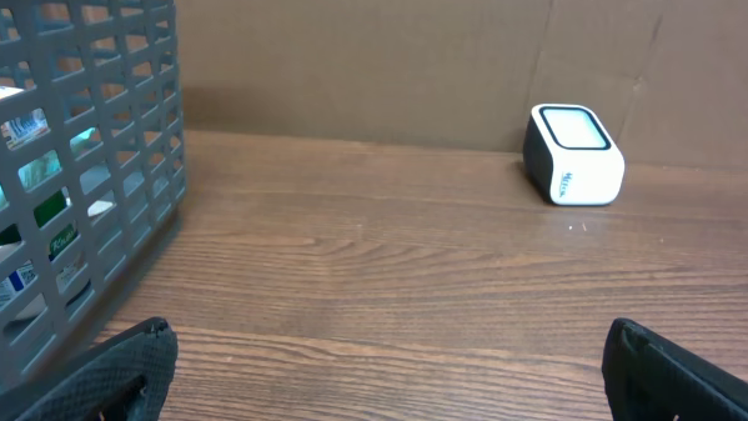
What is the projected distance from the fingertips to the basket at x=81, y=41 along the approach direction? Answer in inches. 6.7 inches.
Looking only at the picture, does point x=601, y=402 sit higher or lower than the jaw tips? Lower.
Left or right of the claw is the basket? Left.
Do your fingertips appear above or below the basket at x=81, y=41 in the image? Below.
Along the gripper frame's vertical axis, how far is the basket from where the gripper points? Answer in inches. Up 2.0 inches.
